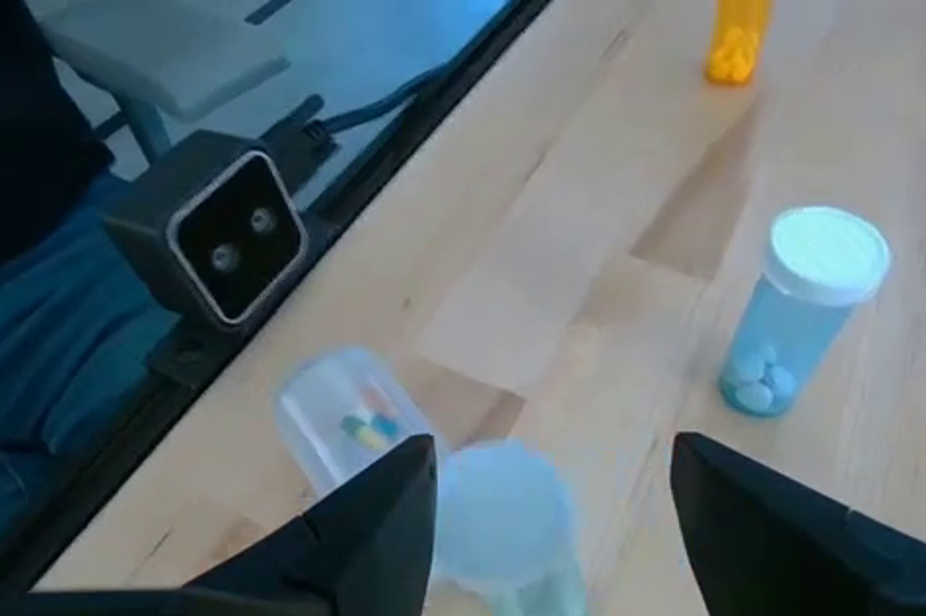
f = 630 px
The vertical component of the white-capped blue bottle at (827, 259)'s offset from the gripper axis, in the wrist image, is 25 millimeters up.
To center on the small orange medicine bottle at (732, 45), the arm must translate right.
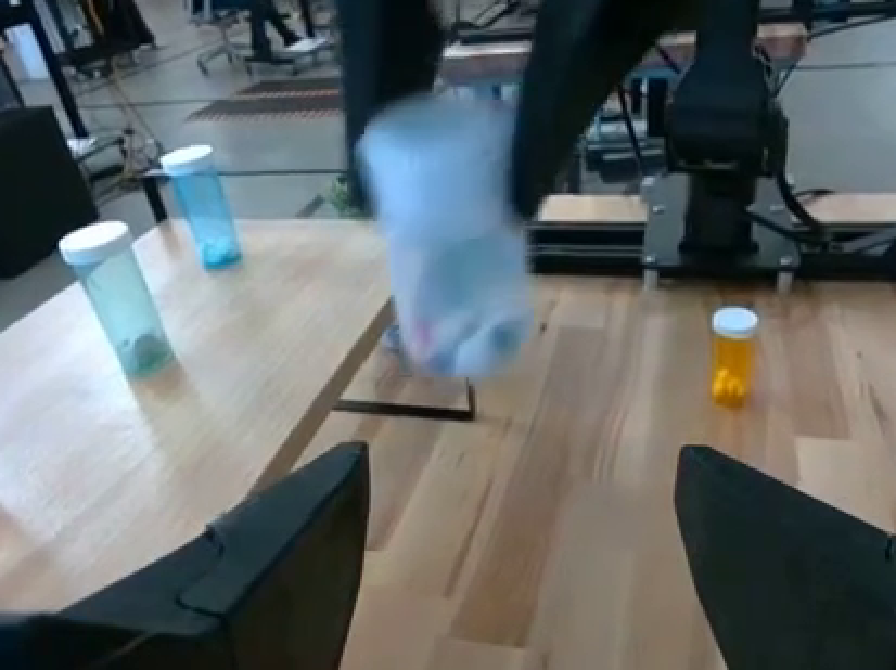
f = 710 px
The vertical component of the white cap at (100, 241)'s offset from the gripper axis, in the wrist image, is 3 millimeters up.
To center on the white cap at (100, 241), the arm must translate left.
